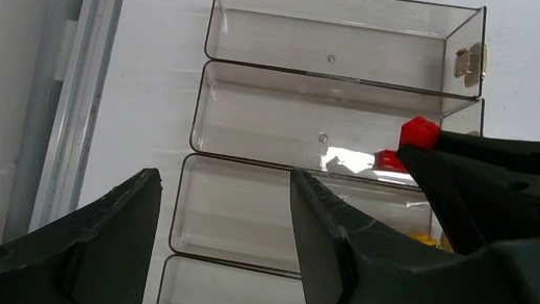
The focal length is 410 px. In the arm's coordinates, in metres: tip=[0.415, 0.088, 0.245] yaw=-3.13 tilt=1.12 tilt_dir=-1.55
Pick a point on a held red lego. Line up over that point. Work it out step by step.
Held red lego: pixel (418, 130)
Where the gripper would land: (237, 208)
Offset right in the picture ≈ 0.116 m
Offset up in the picture ≈ 0.040 m
Picture right, in the arm's axes = (cos(yaw), sin(yaw)) = (cos(-3.13), sin(-3.13)) = (-1.000, -0.012)
Picture up, in the arm's axes = (-sin(yaw), cos(yaw)) = (0.012, -1.000)
Move = offset right · picture right + offset up · picture up = 0.116 · (-1.000, -0.012) + 0.040 · (0.012, -1.000) = (-0.116, -0.041) m
Target = tip + move = (0.415, 0.088) + (-0.116, -0.041) = (0.299, 0.047) m
Distance to move = √((-0.116)² + (-0.041)²) = 0.123 m
Already lined up (within 0.02 m)? 0.123 ≥ 0.02, so no
